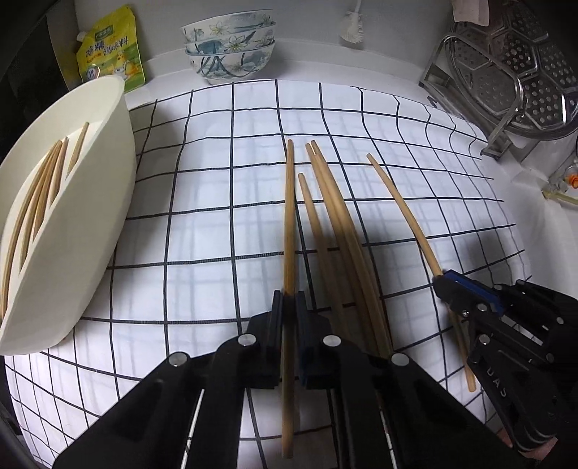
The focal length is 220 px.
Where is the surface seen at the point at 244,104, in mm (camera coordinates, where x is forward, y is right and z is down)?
(192, -45, -140)

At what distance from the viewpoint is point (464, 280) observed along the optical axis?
0.12 meters

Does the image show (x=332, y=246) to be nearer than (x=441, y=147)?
Yes

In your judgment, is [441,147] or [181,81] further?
[181,81]

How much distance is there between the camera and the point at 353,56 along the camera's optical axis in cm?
28.3

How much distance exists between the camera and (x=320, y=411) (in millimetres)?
103

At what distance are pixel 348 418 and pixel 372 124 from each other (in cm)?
25.6

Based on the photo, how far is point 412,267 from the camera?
0.15 meters

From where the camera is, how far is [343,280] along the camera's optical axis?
13.8 centimetres

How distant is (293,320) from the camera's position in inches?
4.81

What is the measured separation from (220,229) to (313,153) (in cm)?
10.1

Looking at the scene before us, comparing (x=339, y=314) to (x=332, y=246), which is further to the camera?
(x=332, y=246)

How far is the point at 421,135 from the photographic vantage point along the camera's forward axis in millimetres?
217

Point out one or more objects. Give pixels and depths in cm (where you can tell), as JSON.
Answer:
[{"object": "checked cloth", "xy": [224, 202], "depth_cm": 15.4}, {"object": "cream tub", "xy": [90, 217]}, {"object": "cream holder", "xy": [72, 253]}, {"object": "white counter", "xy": [549, 231]}, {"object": "yellow pouch", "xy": [110, 47]}, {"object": "metal rack", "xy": [506, 83]}]

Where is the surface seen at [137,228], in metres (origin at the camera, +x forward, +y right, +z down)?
(0.138, -0.113, -0.010)

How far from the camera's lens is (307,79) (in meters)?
0.26

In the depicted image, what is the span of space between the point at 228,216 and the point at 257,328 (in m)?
0.09

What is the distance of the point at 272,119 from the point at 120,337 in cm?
22.7
